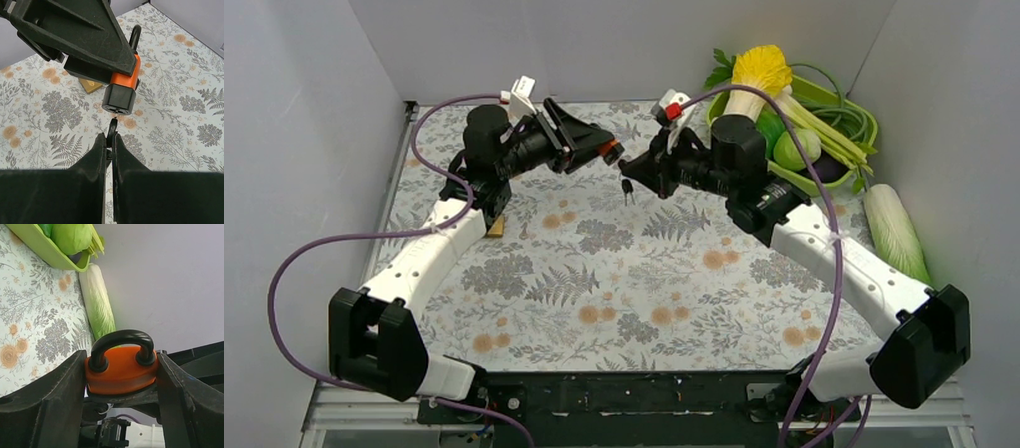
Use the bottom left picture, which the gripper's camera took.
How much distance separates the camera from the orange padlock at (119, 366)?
Approx. 13 cm
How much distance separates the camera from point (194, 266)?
Approx. 68 cm
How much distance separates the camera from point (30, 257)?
Approx. 56 cm
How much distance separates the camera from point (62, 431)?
Approx. 9 cm
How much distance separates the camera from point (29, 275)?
Approx. 55 cm
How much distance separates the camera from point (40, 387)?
Approx. 9 cm
